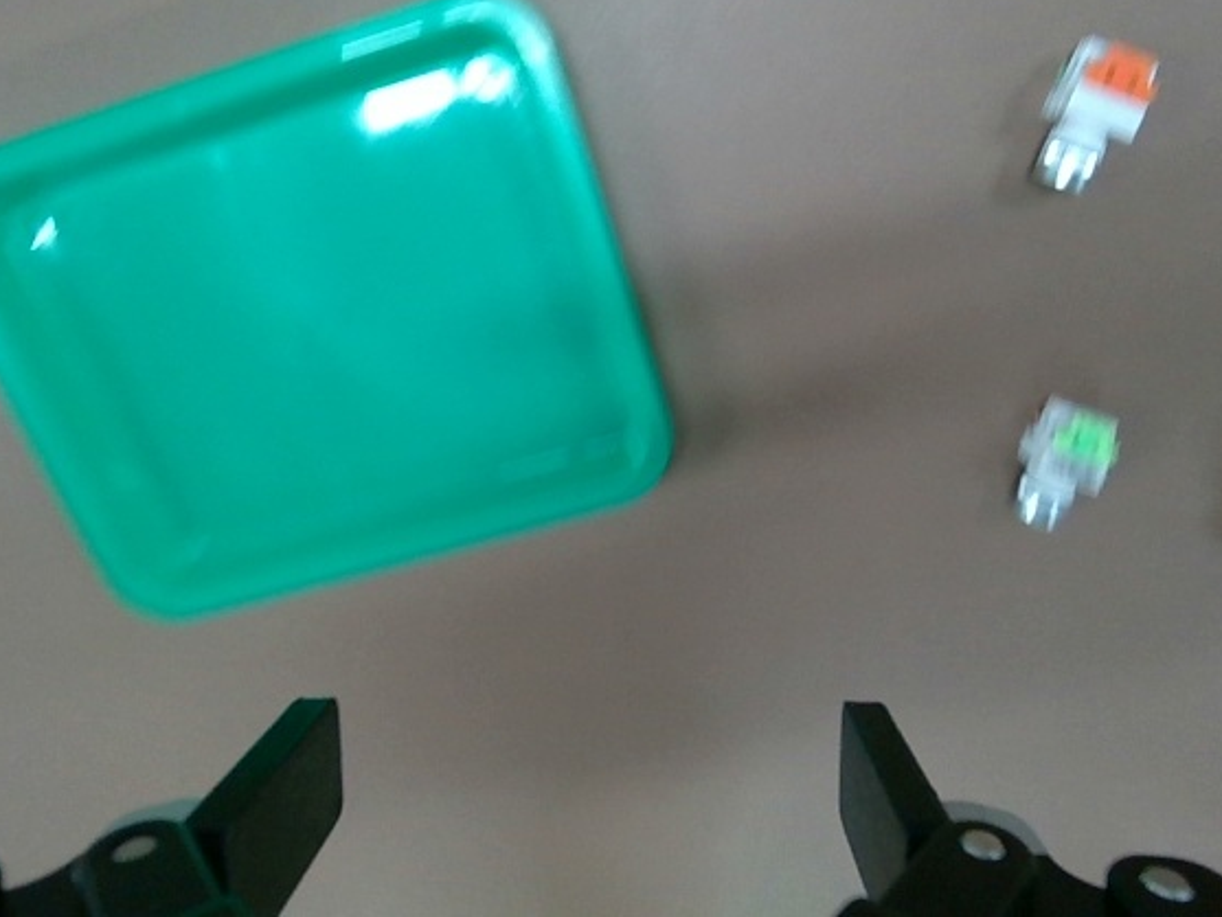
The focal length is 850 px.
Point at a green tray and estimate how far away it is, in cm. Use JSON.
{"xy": [297, 308], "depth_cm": 46.0}
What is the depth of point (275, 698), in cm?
53.7
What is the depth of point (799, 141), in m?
0.43
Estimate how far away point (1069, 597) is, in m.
0.51
